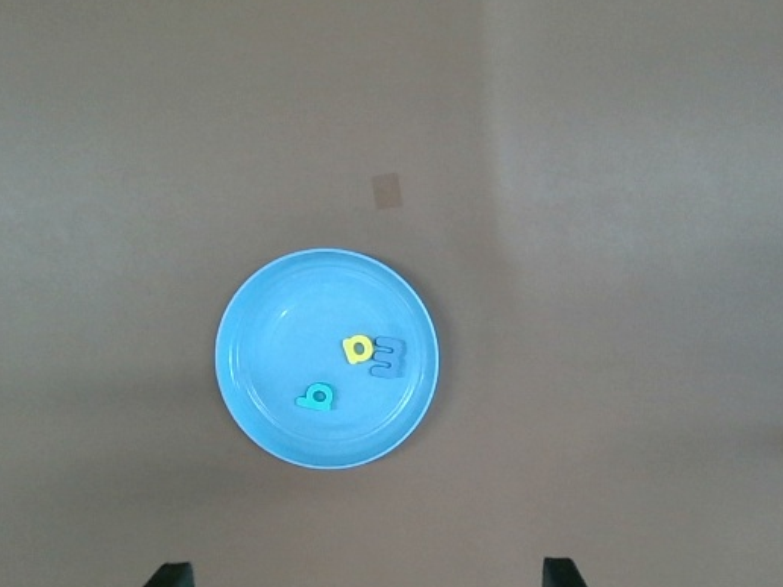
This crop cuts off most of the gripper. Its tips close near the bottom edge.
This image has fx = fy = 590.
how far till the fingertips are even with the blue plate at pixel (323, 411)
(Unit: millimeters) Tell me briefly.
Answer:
Roughly 382 mm ahead of the tips.
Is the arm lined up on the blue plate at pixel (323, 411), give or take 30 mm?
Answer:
No
